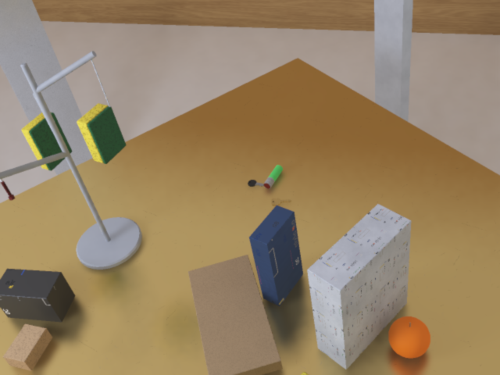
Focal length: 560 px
Which one is less deep in the scene, the battery @ (273, 176) or the spot at pixel (371, 220)?

spot at pixel (371, 220)

Which one is more distant from the lens: the spot at pixel (341, 349) or the spot at pixel (126, 233)?

spot at pixel (126, 233)

Is the separation between the spot at pixel (303, 316) and the camera under 0.8 m?

No.

Nearer to camera: the spot at pixel (226, 98), or the box @ (276, 255)?

box @ (276, 255)

Along the viewing direction, how far away is the spot at pixel (413, 246) in metres? Just the number.

1.097

is the camera less than 0.9 m away from the spot at pixel (104, 230)

No.

